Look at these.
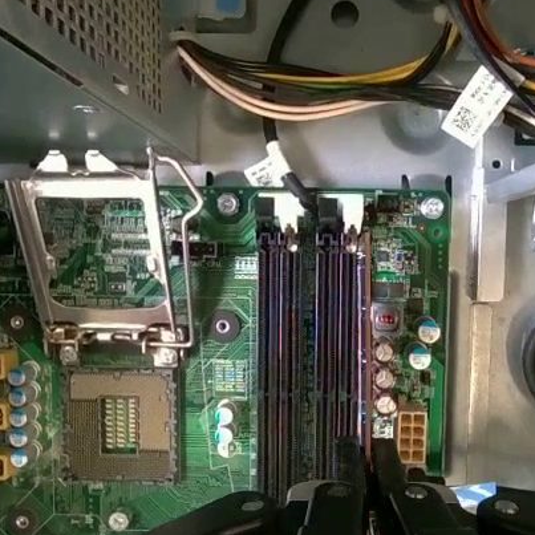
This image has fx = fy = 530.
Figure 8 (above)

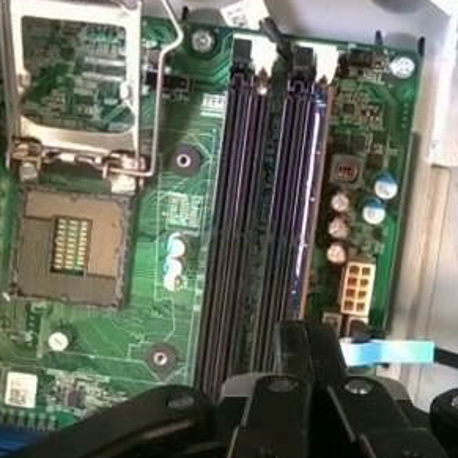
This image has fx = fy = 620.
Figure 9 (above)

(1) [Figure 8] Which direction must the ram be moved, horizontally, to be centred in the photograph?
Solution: left
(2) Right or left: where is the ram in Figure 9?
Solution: right
